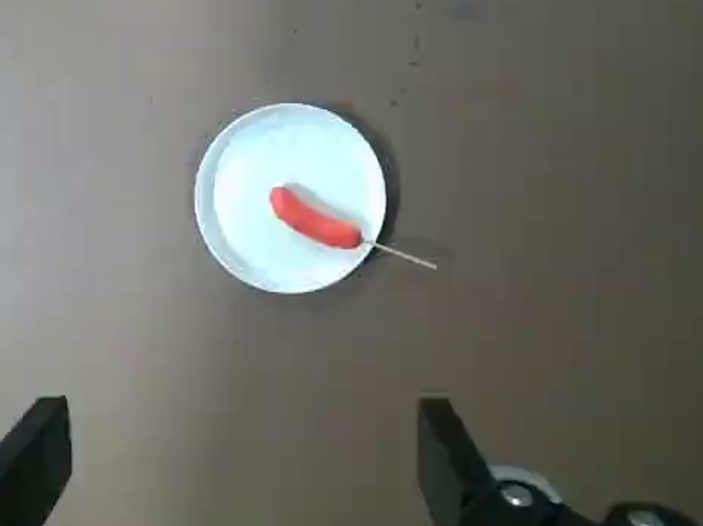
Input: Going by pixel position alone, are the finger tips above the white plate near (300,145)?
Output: No
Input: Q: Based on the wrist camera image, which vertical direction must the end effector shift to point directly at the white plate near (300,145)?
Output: Up
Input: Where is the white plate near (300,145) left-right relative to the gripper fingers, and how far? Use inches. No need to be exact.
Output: 1 inch to the right
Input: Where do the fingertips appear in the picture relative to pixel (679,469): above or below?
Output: Above
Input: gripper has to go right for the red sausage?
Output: Yes
